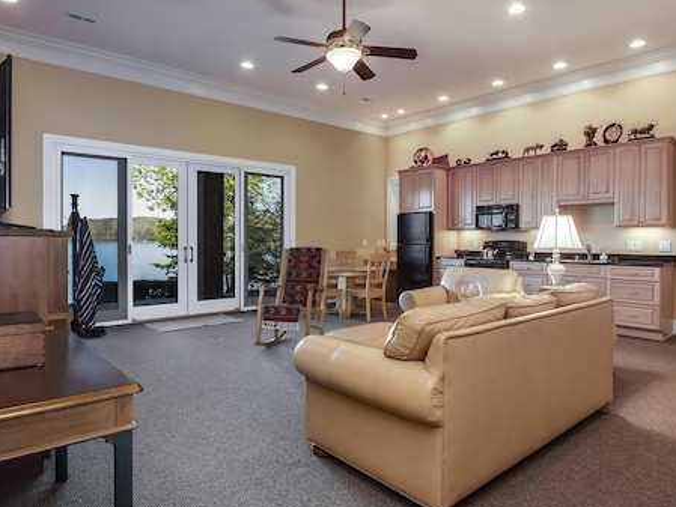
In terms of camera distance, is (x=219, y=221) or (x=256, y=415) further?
(x=219, y=221)

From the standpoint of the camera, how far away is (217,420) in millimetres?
3032

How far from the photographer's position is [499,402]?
2068mm

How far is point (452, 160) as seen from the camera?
310 inches

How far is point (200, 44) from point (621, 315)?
5.97 m

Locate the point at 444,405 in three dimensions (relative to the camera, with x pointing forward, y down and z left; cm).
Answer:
(181, 60, -42)

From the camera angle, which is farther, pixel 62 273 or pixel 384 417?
pixel 62 273

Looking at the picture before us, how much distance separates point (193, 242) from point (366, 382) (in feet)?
16.9

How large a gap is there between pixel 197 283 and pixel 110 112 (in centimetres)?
254

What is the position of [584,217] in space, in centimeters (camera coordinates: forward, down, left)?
(626, -51, -349)

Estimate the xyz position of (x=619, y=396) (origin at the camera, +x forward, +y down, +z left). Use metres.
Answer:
(3.35, 1.06, -2.10)

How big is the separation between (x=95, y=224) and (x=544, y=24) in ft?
18.8

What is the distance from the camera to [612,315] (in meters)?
3.04

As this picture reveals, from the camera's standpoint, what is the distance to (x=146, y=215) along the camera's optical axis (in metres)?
6.23

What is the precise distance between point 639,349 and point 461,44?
393 centimetres

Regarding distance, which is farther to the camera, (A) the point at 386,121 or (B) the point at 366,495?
(A) the point at 386,121

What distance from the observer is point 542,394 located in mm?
2339

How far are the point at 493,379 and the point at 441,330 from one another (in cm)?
34

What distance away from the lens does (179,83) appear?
6348 millimetres

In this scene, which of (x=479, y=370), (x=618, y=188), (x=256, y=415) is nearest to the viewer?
(x=479, y=370)

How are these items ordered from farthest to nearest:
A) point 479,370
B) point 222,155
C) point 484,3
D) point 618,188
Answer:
point 222,155
point 618,188
point 484,3
point 479,370

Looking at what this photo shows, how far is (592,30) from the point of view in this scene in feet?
15.9

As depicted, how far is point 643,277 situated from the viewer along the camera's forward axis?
5.23 meters
